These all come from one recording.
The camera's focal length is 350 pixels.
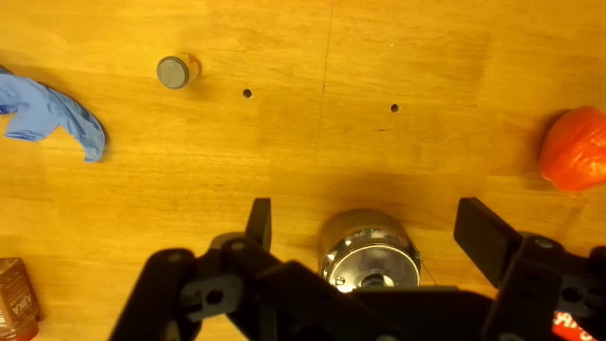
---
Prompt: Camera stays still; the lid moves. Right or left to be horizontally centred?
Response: Right

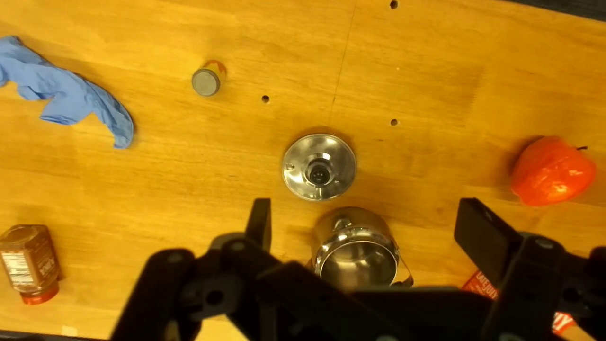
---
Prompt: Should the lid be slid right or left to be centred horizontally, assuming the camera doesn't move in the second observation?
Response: Right

